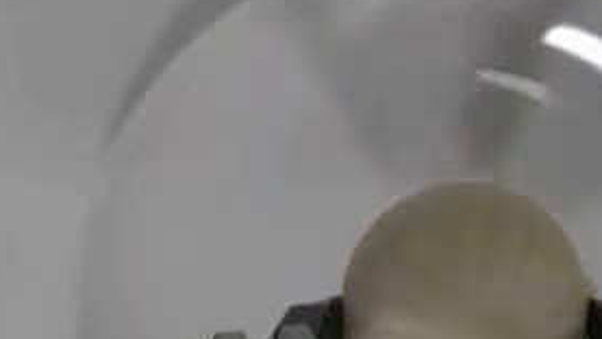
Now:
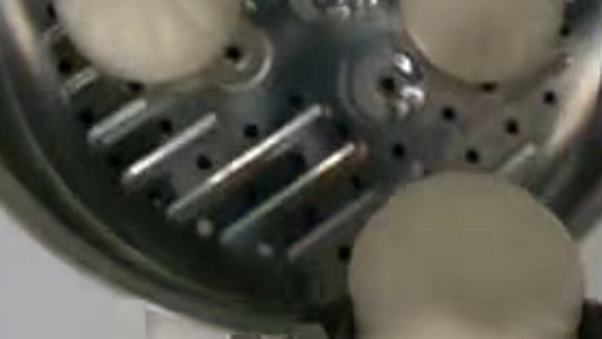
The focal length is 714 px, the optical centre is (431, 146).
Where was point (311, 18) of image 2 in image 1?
out of view
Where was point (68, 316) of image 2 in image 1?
out of view
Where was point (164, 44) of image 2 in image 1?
out of view
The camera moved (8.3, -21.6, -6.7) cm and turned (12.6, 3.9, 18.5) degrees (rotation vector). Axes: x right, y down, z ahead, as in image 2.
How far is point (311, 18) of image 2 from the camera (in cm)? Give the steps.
Same point in image 1: out of view, so can't triangulate
Estimated depth ≈ 32.8 cm
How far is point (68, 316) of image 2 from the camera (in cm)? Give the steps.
Same point in image 1: out of view, so can't triangulate
Estimated depth ≈ 42.3 cm
